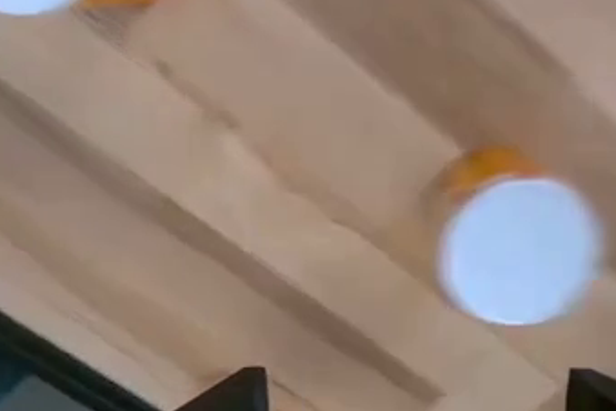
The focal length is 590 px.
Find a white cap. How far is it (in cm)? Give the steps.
Location: (524, 233)
Edges: (440, 251), (600, 251)
Size in the image = 600 - 440 = 160 px
Actual size ≈ 4.7 cm
Distance = focal length × actual size / size in the image = 590 × 4.7 / 160 = 17.3 cm
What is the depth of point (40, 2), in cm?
15.2
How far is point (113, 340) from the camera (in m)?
0.277
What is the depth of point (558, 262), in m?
0.173
